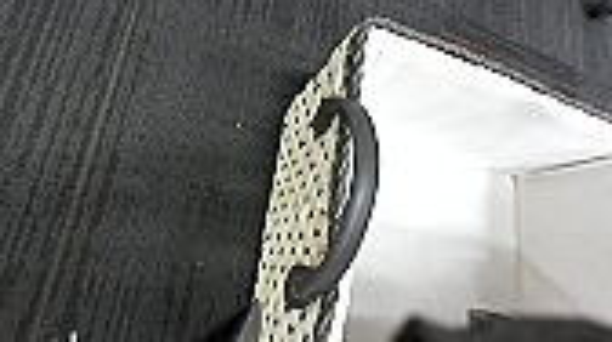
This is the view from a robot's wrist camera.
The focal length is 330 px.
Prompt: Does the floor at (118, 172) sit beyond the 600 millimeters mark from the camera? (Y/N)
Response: N

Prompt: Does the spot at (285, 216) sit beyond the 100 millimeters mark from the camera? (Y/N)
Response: Y

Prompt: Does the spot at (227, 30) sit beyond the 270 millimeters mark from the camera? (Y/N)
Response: Y

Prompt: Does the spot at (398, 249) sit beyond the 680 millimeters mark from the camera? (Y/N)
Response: N

